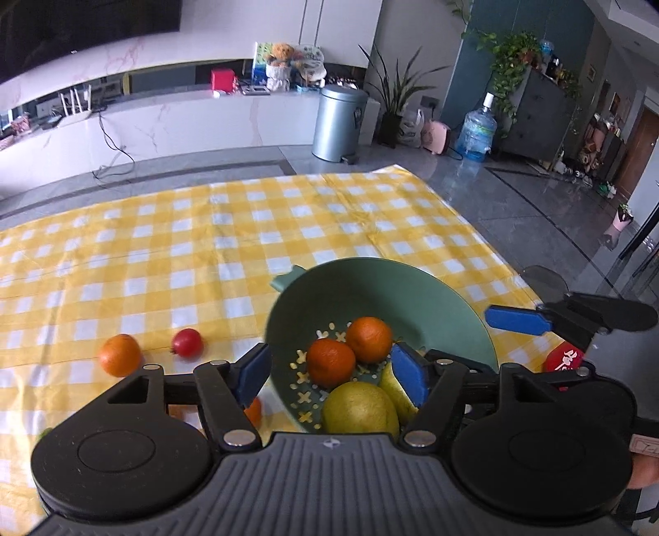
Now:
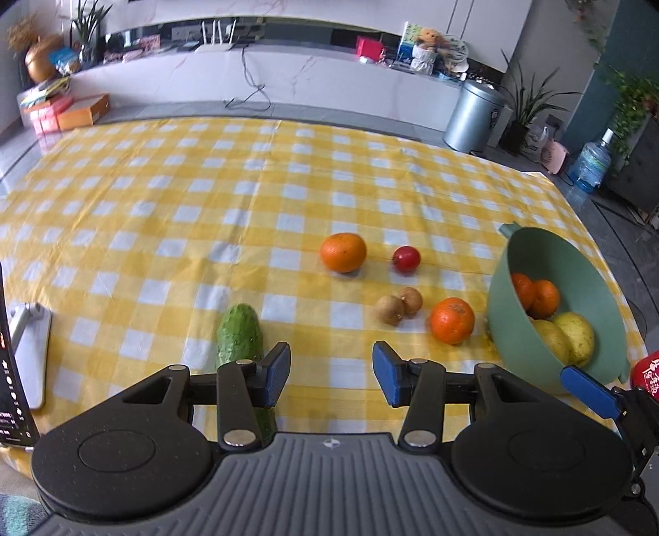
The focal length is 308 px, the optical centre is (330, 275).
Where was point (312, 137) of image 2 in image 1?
[118, 217]
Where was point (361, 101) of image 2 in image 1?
[221, 137]
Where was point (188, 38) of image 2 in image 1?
[52, 112]
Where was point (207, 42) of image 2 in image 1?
[68, 114]
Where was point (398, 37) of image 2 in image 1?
[251, 61]
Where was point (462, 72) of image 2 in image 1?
[321, 79]
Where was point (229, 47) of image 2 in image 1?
[88, 114]
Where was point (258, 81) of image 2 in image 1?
[119, 143]
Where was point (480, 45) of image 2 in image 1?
[336, 46]
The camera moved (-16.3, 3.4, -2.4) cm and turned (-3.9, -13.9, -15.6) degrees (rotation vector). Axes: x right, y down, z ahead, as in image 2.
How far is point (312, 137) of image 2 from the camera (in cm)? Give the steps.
In image 1: (118, 217)
Lens distortion: too large to triangulate
Depth by eye ~ 47.6 cm
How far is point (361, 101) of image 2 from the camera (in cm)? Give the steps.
In image 1: (221, 137)
Lens distortion: too large to triangulate
Depth by eye ~ 150.4 cm
